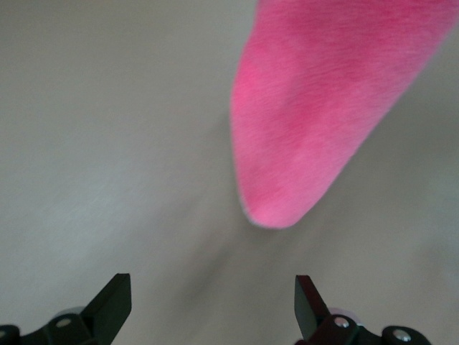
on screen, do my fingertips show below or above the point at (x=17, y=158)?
Below
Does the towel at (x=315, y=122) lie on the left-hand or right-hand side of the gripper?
Right
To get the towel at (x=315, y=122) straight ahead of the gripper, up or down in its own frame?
Up
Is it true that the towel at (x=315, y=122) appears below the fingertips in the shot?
No
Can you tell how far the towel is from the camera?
171 mm
